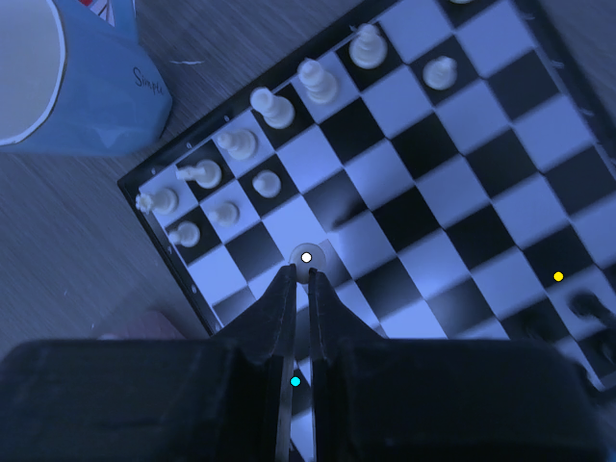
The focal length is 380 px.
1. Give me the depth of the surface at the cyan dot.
25.5 cm.
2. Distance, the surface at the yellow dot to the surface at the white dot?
15.8 cm.
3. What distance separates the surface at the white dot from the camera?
16.2 cm.
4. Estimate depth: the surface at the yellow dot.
21.9 cm.
